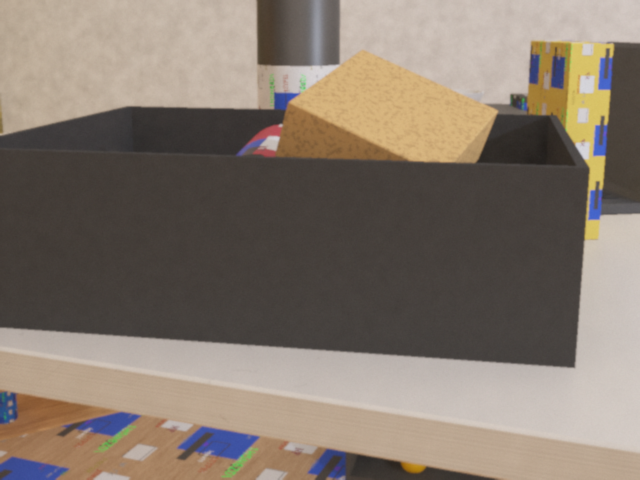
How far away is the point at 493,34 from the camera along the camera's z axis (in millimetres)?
3895

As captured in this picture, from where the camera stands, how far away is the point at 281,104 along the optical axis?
3.047 ft

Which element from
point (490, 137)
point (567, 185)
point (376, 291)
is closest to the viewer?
point (567, 185)

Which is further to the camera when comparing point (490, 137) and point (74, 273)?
point (490, 137)

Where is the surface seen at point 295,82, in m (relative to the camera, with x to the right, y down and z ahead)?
(-0.025, -0.160, 0.920)

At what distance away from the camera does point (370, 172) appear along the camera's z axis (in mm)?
532

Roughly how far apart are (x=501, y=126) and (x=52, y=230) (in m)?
0.409

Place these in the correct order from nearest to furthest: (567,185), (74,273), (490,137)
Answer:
(567,185) → (74,273) → (490,137)

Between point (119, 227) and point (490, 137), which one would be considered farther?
point (490, 137)

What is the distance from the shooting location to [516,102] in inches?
80.52

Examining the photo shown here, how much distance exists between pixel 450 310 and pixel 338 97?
158 millimetres

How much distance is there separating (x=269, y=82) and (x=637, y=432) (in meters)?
0.583

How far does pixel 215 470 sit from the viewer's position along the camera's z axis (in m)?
2.238

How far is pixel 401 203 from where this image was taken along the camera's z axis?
53.3cm

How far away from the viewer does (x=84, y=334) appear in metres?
0.592

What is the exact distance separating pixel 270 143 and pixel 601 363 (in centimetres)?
30.8

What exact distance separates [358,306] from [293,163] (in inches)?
3.78

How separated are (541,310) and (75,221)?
0.294 m

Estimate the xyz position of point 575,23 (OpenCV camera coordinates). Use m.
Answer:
(1.080, -0.915, 3.817)

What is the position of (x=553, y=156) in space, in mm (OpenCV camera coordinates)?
(184, -66, 711)

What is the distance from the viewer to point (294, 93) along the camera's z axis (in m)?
0.923

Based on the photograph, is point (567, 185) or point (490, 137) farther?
point (490, 137)

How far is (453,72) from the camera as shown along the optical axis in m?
3.966
